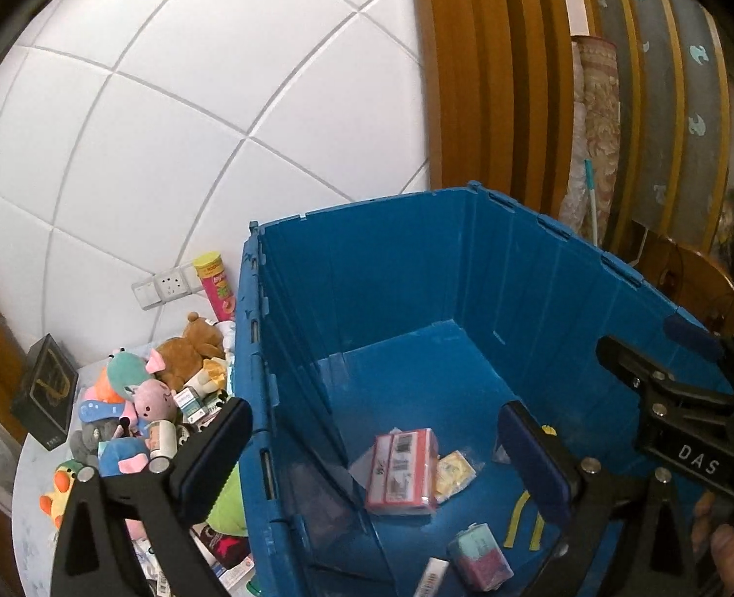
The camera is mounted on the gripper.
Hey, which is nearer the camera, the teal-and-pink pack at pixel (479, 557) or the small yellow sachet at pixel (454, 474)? Should be the teal-and-pink pack.
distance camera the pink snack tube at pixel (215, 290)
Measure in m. About 0.624 metres.
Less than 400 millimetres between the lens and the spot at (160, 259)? no
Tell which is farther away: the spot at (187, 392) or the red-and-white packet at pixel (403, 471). The spot at (187, 392) is the farther one.
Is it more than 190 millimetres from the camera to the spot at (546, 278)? yes
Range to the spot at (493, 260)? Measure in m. 0.487 metres or so.
